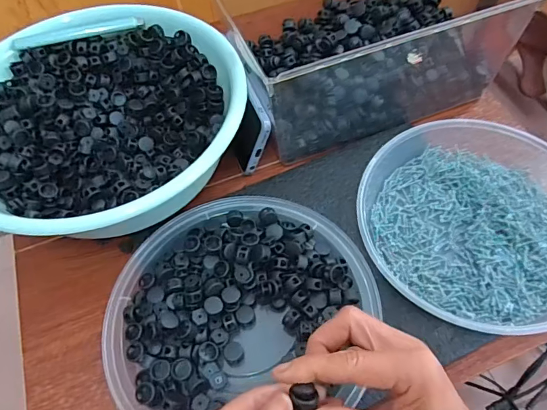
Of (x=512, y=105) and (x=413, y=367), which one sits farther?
(x=512, y=105)

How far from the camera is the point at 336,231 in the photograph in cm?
42.6

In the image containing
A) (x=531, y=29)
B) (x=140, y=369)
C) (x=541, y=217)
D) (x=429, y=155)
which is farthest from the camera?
(x=531, y=29)

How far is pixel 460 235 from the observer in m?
0.418

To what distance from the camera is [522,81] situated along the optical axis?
1281 millimetres

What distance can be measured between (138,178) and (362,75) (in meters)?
0.266

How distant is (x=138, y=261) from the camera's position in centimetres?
42.2

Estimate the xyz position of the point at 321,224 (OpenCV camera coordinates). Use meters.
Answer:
(0.048, 0.019, 0.431)

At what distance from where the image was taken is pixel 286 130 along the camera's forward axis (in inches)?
19.01

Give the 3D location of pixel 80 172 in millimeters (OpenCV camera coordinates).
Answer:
(-200, -33, 464)

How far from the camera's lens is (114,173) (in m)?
0.446

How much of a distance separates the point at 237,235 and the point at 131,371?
0.485ft

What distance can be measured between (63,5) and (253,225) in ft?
1.858

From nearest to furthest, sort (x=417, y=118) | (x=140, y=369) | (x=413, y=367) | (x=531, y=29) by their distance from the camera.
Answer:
(x=413, y=367) → (x=140, y=369) → (x=417, y=118) → (x=531, y=29)

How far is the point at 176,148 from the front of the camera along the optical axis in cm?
48.6

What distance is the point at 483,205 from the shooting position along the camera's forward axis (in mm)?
429

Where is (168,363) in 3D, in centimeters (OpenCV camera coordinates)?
(-8.5, 12.9, 36.0)

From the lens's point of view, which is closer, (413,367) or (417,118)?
(413,367)

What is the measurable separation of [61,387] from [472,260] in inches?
15.22

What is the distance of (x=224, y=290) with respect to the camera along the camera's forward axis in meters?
0.390

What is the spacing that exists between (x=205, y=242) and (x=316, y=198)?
0.413 feet

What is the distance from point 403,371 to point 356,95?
1.063 ft

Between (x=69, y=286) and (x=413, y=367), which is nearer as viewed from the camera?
(x=413, y=367)
